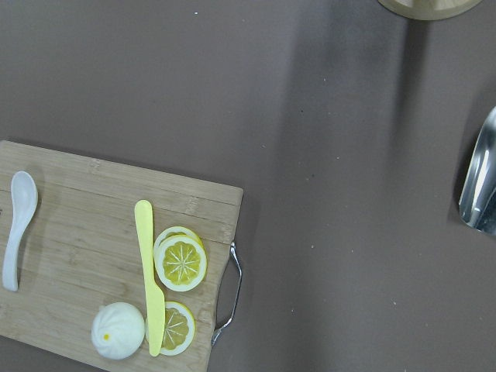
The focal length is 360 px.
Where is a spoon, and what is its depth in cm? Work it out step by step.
Location: (23, 190)
Edge pixels: (14, 291), (26, 172)
Size in the image = sqrt((26 - 14)^2 + (291 - 172)^2) = 120 px
Actual size: about 14.6 cm
Distance from the camera = focal length * actual size / size in the image = 360 * 14.6 / 120 = 43.8 cm
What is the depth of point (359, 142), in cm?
40.0
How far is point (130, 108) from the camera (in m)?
0.453
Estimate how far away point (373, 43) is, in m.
0.406
